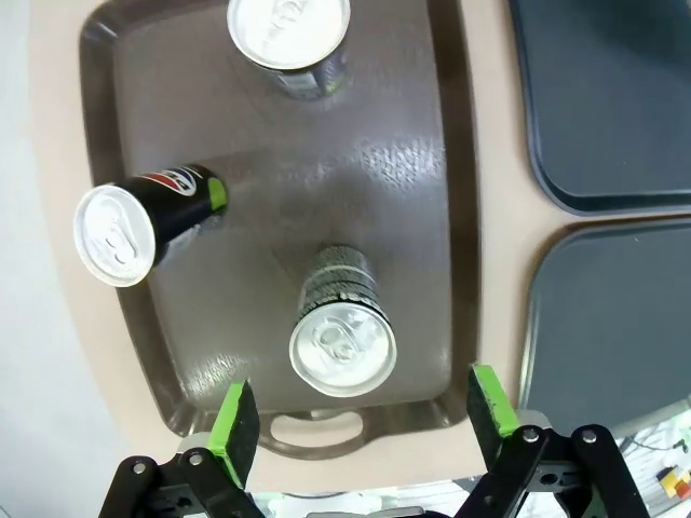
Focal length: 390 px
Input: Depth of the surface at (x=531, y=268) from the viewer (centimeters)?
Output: about 30.4 centimeters
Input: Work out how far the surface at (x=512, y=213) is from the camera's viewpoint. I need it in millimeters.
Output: about 290 millimeters
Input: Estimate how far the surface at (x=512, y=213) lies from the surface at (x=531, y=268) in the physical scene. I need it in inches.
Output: about 2.0 inches
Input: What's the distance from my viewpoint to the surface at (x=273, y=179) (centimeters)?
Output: about 28.0 centimeters
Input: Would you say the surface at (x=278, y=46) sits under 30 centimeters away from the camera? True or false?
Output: true
